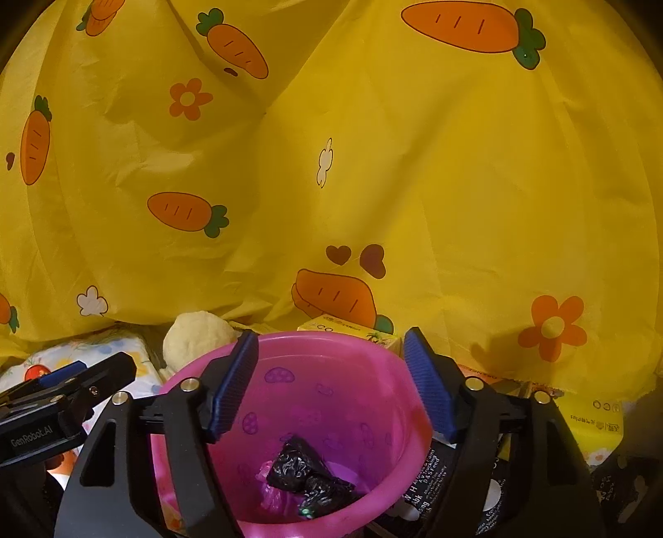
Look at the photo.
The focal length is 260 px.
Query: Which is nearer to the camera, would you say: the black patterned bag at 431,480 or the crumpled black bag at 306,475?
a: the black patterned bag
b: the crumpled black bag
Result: a
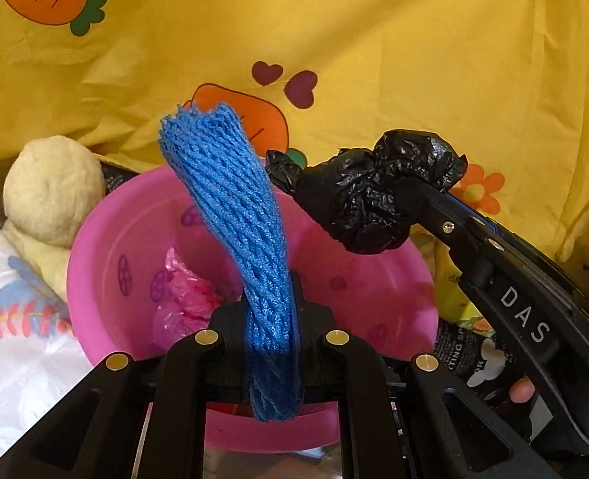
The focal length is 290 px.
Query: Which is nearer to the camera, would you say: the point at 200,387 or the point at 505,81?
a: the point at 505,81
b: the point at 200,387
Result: b
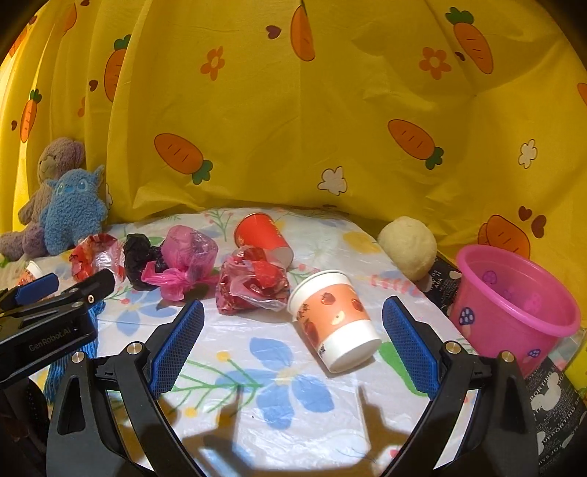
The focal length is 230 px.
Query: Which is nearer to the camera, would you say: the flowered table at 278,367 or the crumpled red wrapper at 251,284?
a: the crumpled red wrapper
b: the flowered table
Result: b
